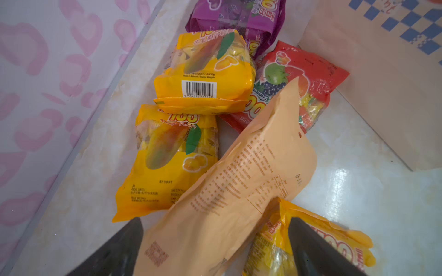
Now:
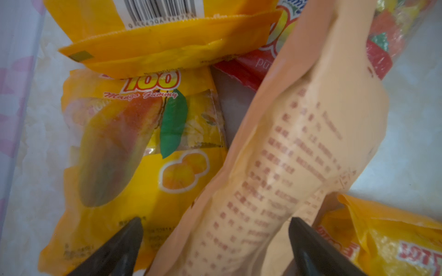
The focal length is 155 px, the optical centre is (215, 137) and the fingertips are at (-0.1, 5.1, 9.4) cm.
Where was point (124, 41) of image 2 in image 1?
[180, 100]
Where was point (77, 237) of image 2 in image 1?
[140, 182]
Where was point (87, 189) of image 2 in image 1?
[149, 160]
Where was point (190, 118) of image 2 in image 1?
[201, 139]
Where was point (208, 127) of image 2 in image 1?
[210, 146]
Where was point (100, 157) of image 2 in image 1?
[157, 148]
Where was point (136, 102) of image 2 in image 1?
[175, 126]
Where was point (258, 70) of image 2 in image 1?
[240, 121]
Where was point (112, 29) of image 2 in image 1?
[177, 95]
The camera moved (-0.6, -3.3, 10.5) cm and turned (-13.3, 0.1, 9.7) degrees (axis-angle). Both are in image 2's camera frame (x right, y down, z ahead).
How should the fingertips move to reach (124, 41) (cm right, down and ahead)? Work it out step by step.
Same point in image 1: (180, 100)
Lens distortion: small
Without the rotation = (180, 100) rotated by (13.3, -0.1, -9.7) degrees = (167, 66)
Disparity in x = 167 - 124 = 43 px
Pixels from centre = 167 - 215 = -48 px
Depth = (focal length × move right - pixels from centre × move ahead) / disparity = (155 × (-0.6) - (-48) × 10.5) / 43 = (-93 - (-504)) / 43 = 411 / 43 = 9.6 cm
Right of the camera ≈ -5.6 cm
Down from the camera ≈ -5.6 cm
From the fingertips = (right, down, depth) - fingertips = (-5.6, -5.6, 9.6) - (-0.1, 5.1, 9.4) = (-5.5, -10.7, 0.2) cm
Between the fingers? no
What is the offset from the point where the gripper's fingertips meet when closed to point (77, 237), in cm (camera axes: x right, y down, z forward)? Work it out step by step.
Same point in image 1: (140, 182)
Lens distortion: small
Without the rotation = (140, 182) rotated by (13.3, -0.1, -9.7) degrees = (148, 156)
Disparity in y = 156 - 237 = -81 px
Pixels from centre = 156 - 137 = 19 px
Depth = (focal length × move down - pixels from centre × move ahead) / disparity = (155 × (-3.3) - 19 × 10.5) / (-81) = (-511.5 - 199.5) / (-81) = -711 / (-81) = 8.8 cm
Right of the camera ≈ -7.8 cm
Down from the camera ≈ 5.3 cm
From the fingertips = (right, down, depth) - fingertips = (-7.8, 5.3, 8.8) - (-0.1, 5.1, 9.4) = (-7.7, 0.2, -0.6) cm
Between the fingers? no
